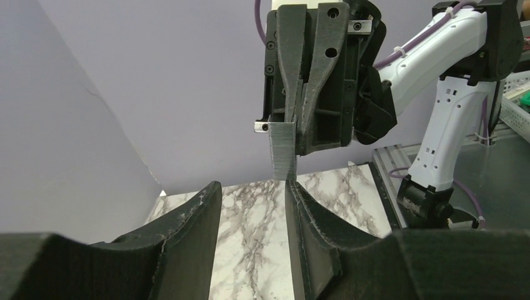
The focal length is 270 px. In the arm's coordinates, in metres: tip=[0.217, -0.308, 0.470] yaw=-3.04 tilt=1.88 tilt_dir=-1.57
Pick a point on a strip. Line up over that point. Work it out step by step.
Strip: at (282, 150)
Going straight down, the gripper lands: below the image
Offset right in the image ≈ 0.022 m
Offset up in the image ≈ 0.000 m
Image right, in the arm's axes = (cos(yaw), sin(yaw)) = (cos(-3.04), sin(-3.04)) = (-0.995, -0.101)
Image up, in the arm's axes = (-sin(yaw), cos(yaw)) = (0.101, -0.995)
Move = offset right · image right + offset up · image up = 0.022 · (-0.995, -0.101) + 0.000 · (0.101, -0.995) = (-0.022, -0.002) m
New position = tip + move = (0.217, -0.308) + (-0.022, -0.002) = (0.195, -0.310) m
Distance to move = √((-0.022)² + (-0.002)²) = 0.022 m
Lined up before the move (within 0.02 m)? 0.022 ≥ 0.02, so no
